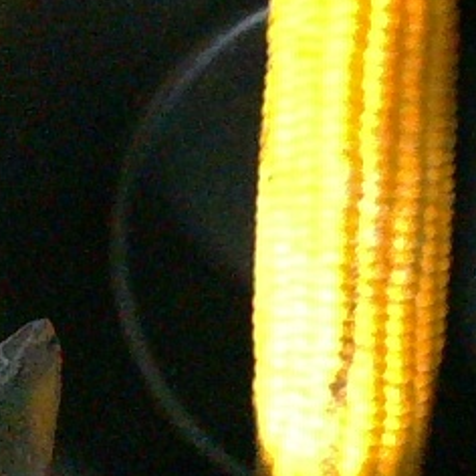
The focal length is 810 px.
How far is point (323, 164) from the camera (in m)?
0.183
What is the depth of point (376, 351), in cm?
18.1
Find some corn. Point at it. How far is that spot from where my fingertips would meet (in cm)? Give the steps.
Where the fingertips would meet: at (386, 339), depth: about 10.0 cm
Corn: at (358, 232), depth: about 18.2 cm
Ahead = object depth - fingertip depth = 18.2 - 10.0 = 8.2 cm
Right of the fingertips: about 0.0 cm
Down from the fingertips: about -0.6 cm
Distance = sqrt(ahead^2 + right^2 + down^2) = sqrt(8.2^2 + 0.0^2 + (-0.6)^2) = 8.2 cm
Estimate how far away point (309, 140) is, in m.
0.185
